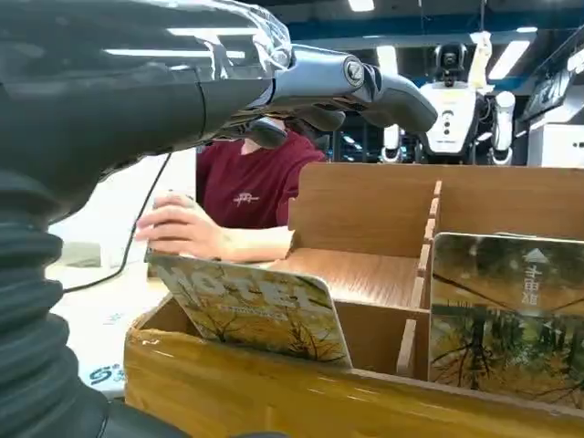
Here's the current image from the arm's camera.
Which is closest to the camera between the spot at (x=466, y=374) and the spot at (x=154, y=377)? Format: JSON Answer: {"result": "spot at (x=466, y=374)"}
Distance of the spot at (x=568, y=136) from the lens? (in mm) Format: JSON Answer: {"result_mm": 4146}
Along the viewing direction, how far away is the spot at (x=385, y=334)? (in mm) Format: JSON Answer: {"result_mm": 139}
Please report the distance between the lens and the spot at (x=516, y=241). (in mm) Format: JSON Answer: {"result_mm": 98}
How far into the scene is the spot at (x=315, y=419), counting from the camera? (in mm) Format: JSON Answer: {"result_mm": 119}
